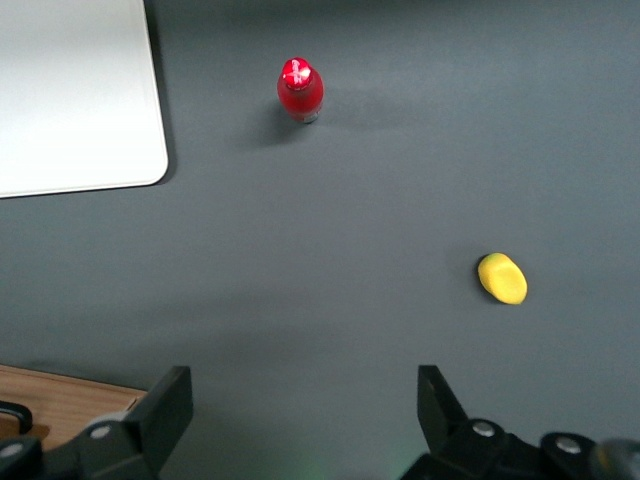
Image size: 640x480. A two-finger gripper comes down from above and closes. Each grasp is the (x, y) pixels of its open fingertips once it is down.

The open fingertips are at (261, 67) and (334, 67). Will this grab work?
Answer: Yes

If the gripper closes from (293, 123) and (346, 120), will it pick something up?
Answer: No

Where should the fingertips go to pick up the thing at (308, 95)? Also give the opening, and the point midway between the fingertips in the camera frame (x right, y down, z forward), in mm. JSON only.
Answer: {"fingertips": [[276, 102], [323, 59]], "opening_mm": 63, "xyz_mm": [-25, -158, 381]}

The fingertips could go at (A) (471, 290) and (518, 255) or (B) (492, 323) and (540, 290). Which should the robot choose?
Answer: A

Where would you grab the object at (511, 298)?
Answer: [[476, 290], [516, 261]]

